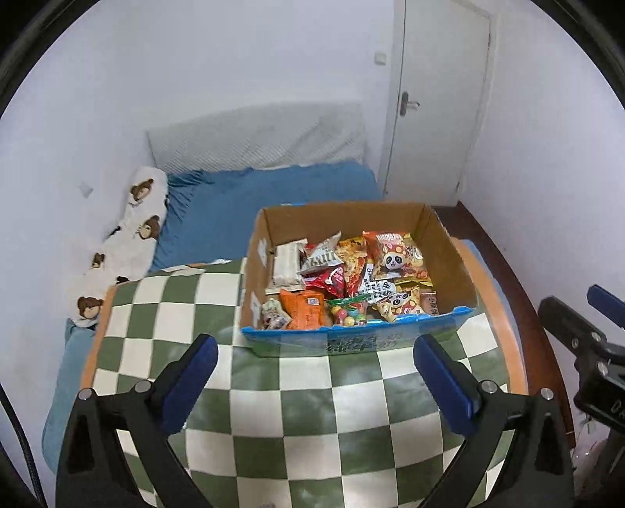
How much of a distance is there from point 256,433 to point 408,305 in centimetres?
29.5

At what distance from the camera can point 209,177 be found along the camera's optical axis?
1382 millimetres

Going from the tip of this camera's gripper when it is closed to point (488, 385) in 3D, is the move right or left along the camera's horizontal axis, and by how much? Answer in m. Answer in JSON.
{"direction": "right", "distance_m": 0.064}

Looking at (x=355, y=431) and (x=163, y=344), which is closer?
(x=355, y=431)

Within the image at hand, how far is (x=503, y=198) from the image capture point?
4.488 ft

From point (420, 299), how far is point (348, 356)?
16.1 cm

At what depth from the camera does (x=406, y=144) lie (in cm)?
153.0

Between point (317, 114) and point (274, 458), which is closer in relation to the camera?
point (274, 458)

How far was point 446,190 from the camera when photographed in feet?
6.12

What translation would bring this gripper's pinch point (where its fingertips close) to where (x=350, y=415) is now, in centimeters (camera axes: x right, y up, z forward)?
(5.2, -17.9, 15.9)

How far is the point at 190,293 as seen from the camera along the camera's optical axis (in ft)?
1.29

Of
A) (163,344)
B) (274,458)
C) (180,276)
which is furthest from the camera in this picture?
(180,276)

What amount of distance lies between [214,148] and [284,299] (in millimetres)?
1403

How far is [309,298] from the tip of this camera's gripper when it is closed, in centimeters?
25.4

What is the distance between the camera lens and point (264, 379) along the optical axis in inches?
12.75

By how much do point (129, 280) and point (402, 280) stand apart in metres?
1.05

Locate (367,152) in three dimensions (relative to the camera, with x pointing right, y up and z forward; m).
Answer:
(0.393, 0.817, 1.574)

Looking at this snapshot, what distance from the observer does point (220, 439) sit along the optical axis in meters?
0.26

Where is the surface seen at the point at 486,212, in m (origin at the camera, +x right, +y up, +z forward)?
(1.462, 0.443, 1.606)

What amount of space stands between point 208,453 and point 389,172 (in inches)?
75.77

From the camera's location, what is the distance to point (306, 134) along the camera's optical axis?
1369 millimetres

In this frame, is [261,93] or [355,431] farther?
[261,93]

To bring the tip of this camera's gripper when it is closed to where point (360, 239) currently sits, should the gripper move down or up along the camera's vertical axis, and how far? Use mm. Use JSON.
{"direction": "up", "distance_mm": 85}

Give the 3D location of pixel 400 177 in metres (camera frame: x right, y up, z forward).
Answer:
(0.695, 0.706, 1.746)

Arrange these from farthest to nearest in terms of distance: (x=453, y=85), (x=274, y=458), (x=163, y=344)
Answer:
(x=453, y=85) → (x=163, y=344) → (x=274, y=458)

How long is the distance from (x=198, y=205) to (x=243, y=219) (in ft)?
1.07

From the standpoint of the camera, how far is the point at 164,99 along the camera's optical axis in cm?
104.0
